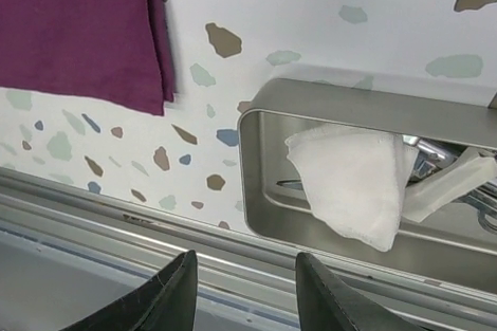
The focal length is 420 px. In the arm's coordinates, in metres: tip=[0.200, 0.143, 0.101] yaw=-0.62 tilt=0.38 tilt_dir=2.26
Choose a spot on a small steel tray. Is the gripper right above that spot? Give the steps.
Small steel tray: pixel (446, 250)
Going straight down, the gripper lands at: (300, 150)
Gap right in the picture ≈ 0.085 m
Gap up in the picture ≈ -0.062 m
Picture right, in the arm's axes = (cos(yaw), sin(yaw)) = (cos(-0.62), sin(-0.62)) = (0.814, -0.581)
Picture up, in the arm's axes = (-sin(yaw), cos(yaw)) = (0.581, 0.814)
Move = gap right · picture right + gap up · picture up = 0.085 · (0.814, -0.581) + (-0.062) · (0.581, 0.814) = (0.033, -0.100) m
Goal = tip + move = (0.200, 0.143) + (0.033, -0.100) = (0.233, 0.043) m
Length of the move = √(0.033² + (-0.100)²) = 0.105 m
Lined up (within 0.02 m)? 0.105 ≥ 0.02, so no
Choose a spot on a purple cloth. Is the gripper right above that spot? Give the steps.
Purple cloth: pixel (47, 20)
Going straight down, the gripper lands at: (300, 150)
Gap right in the picture ≈ -0.151 m
Gap up in the picture ≈ 0.033 m
Picture right, in the arm's axes = (cos(yaw), sin(yaw)) = (cos(-0.62), sin(-0.62)) = (0.814, -0.581)
Picture up, in the arm's axes = (-sin(yaw), cos(yaw)) = (0.581, 0.814)
Move = gap right · picture right + gap up · picture up = -0.151 · (0.814, -0.581) + 0.033 · (0.581, 0.814) = (-0.104, 0.115) m
Goal = tip + move = (0.200, 0.143) + (-0.104, 0.115) = (0.096, 0.258) m
Length of the move = √((-0.104)² + 0.115²) = 0.155 m
Lined up (within 0.02 m)? 0.155 ≥ 0.02, so no
